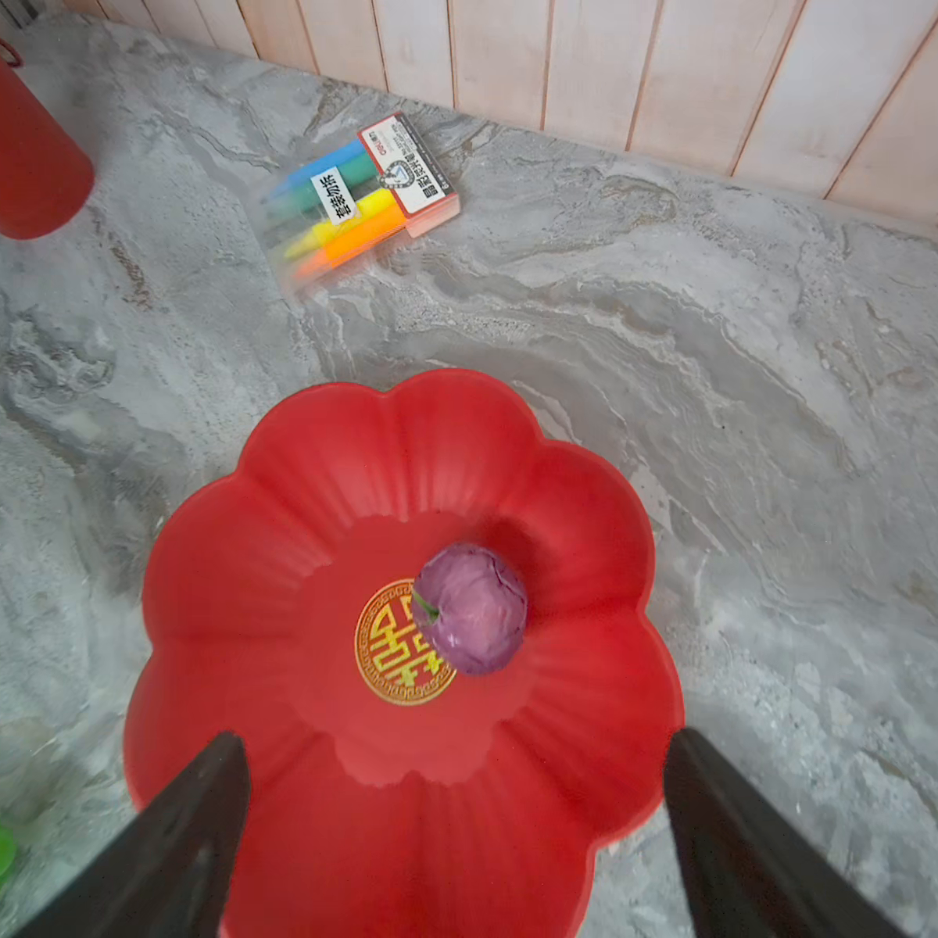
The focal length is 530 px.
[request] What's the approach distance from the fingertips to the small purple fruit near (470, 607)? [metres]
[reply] 0.123 metres.
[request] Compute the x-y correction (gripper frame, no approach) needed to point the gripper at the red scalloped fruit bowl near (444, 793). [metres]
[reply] Left 0.009 metres, down 0.164 metres.
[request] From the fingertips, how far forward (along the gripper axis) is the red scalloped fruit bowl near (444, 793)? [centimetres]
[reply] 10.2 centimetres.
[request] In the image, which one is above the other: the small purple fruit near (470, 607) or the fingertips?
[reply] The small purple fruit near (470, 607).
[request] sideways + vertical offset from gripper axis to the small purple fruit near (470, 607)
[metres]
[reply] Right 0.003 metres, down 0.073 metres.
